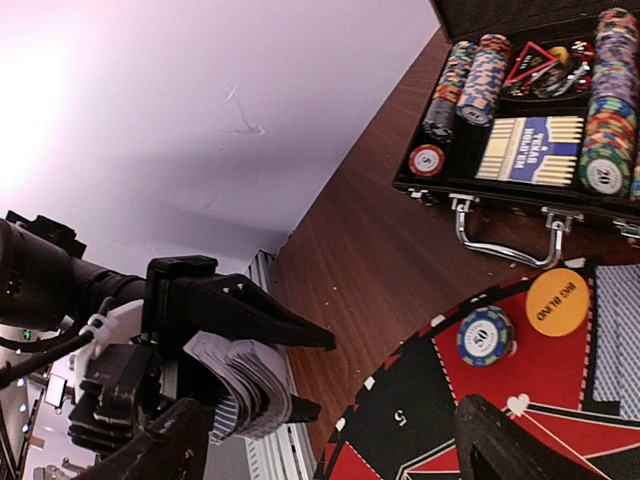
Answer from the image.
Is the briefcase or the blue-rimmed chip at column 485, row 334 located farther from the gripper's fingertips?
the briefcase
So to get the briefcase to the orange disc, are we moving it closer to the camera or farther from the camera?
closer
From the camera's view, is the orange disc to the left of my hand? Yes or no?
no
